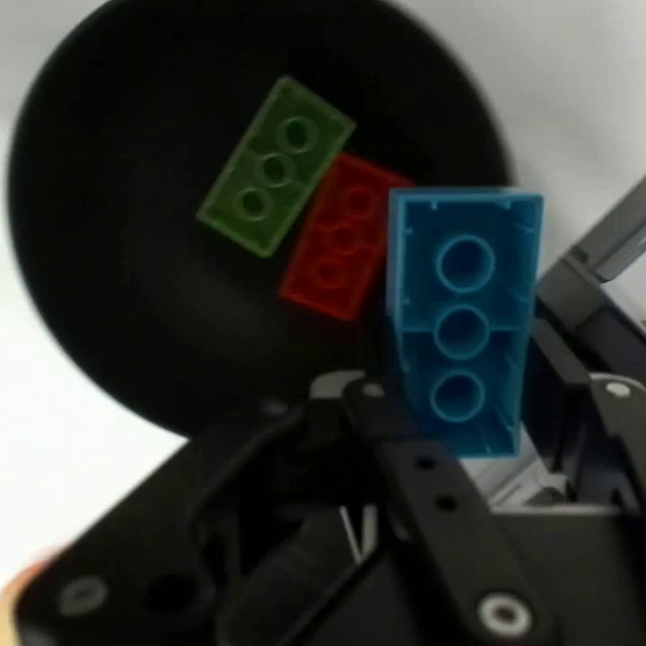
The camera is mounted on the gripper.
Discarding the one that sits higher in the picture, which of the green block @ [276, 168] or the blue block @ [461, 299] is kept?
The blue block.

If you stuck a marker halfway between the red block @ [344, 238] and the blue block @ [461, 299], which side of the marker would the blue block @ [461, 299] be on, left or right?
Right.

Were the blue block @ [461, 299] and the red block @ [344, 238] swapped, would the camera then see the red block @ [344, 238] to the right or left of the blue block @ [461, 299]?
Right.

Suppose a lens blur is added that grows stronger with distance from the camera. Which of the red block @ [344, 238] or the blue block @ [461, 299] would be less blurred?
The blue block.

